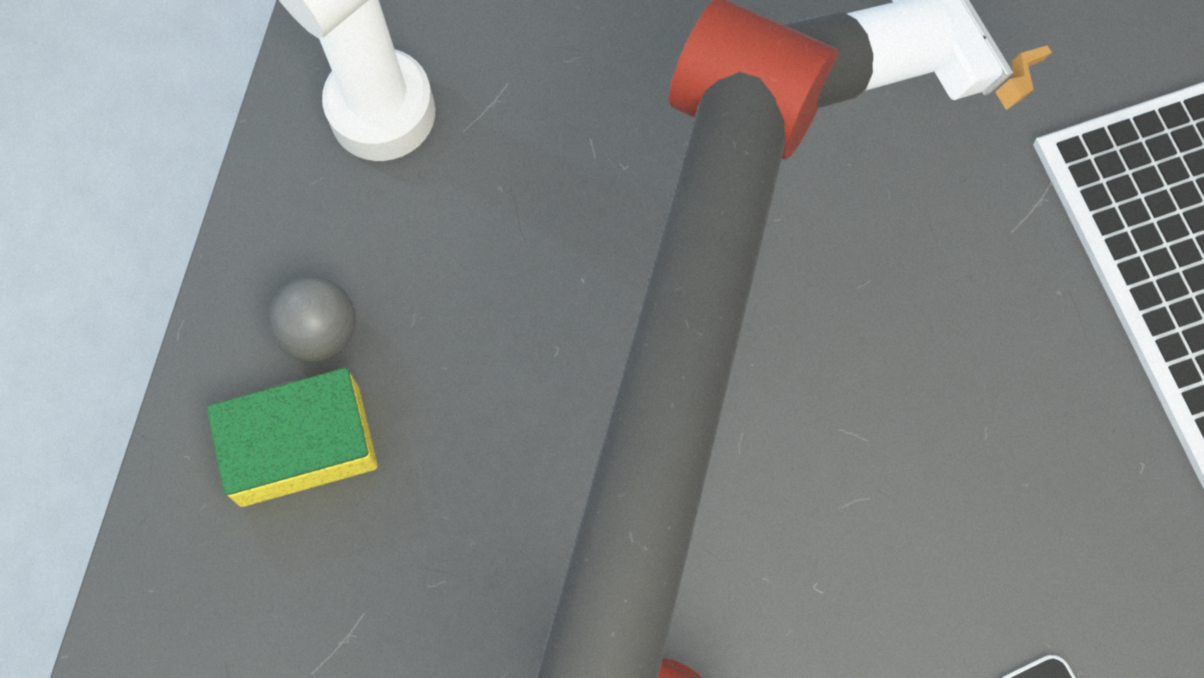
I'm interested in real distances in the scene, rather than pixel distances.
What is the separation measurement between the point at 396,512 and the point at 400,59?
31.5 cm

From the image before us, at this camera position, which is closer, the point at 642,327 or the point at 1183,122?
the point at 642,327

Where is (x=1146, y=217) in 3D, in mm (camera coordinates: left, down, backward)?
(-365, -81, -1024)

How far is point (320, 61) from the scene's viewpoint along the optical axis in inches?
43.61

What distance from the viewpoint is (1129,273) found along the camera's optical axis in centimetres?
101.2

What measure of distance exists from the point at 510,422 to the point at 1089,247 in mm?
405

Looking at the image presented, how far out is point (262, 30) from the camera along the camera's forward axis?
7.029 ft

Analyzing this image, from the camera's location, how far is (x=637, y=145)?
107.5 cm

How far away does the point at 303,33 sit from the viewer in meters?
1.116

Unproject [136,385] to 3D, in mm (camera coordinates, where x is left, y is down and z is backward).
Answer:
(600, 59, -1972)

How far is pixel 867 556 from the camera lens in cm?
97.2

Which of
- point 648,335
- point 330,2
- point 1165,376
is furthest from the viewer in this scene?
point 1165,376

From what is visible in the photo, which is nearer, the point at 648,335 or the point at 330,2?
the point at 648,335

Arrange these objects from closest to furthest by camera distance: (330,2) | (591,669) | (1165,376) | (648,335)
(591,669) < (648,335) < (330,2) < (1165,376)

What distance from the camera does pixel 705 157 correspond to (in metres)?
0.803

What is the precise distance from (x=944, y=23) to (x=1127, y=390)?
0.906 ft

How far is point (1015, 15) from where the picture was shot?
43.26 inches

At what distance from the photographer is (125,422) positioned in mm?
1956

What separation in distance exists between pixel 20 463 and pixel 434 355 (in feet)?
3.668

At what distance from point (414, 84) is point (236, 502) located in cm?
30.9

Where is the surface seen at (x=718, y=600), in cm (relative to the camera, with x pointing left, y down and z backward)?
(-7.4, 16.5, -96.6)

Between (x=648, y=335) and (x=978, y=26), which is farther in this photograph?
(x=978, y=26)

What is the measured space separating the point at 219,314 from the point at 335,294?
101 mm
